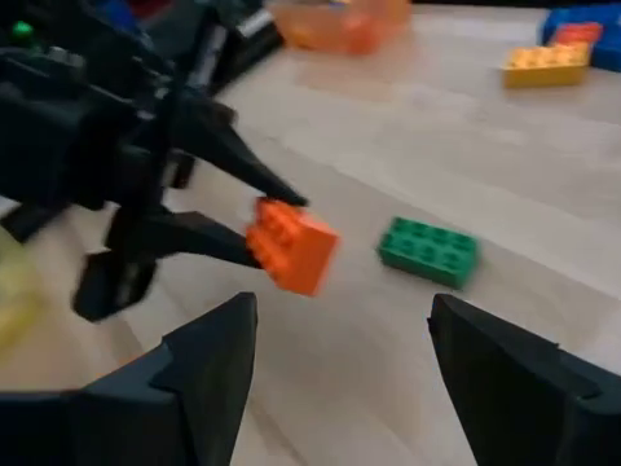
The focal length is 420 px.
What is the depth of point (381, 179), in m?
0.38
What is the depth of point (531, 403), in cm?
6.7
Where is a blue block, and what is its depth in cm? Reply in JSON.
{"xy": [620, 51], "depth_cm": 34.1}
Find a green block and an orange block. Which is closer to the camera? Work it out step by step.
Green block: at (424, 250), depth ≈ 28.2 cm
Orange block: at (291, 241), depth ≈ 19.0 cm
Compare the depths: 19.0 < 28.2
Closer: orange block
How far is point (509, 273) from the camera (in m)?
0.27
